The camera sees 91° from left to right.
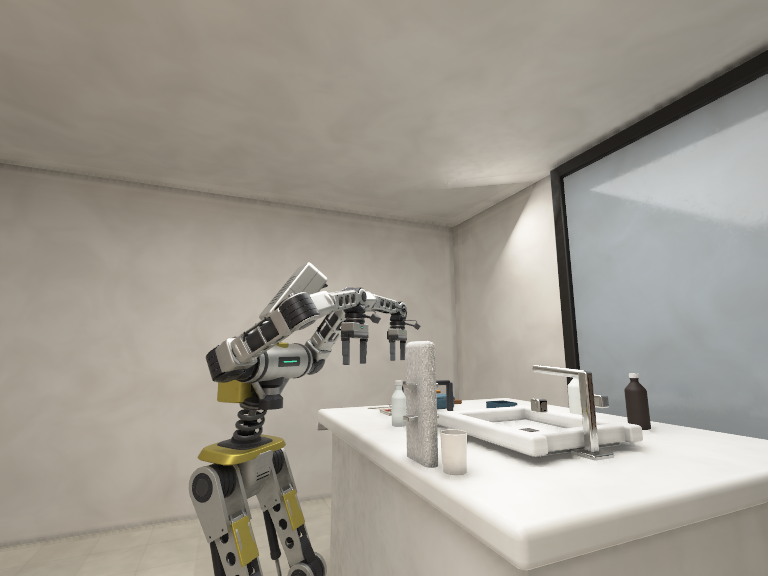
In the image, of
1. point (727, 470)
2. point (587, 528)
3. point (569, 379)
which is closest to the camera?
point (587, 528)

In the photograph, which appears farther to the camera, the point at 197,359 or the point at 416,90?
the point at 197,359

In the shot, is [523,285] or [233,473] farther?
[523,285]

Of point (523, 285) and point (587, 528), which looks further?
point (523, 285)

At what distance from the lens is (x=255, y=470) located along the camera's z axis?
122.4cm

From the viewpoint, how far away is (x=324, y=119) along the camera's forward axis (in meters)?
2.166

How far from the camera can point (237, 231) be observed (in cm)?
319.4

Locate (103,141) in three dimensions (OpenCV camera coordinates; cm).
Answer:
(-176.4, -92.1, 238.5)

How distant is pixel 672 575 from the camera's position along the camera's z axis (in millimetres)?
826

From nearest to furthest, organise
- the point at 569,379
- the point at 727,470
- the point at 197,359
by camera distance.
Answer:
the point at 727,470 → the point at 569,379 → the point at 197,359

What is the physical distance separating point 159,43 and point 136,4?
0.187 m

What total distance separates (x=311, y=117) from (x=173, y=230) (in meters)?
1.607

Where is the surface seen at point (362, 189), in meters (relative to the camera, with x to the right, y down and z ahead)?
(-0.176, -0.805, 3.101)

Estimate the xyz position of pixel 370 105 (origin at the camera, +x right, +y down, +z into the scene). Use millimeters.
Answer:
(-73, -984, 2045)

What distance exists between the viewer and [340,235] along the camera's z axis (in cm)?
354.5

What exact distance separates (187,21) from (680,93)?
2360mm

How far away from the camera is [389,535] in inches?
48.07

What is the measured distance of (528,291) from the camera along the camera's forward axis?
2977 millimetres

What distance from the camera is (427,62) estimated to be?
1.742 metres

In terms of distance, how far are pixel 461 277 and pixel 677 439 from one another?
262.9cm

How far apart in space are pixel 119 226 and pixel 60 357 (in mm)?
1004

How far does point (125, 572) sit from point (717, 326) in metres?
3.290

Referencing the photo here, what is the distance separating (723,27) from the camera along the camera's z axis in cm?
155.8
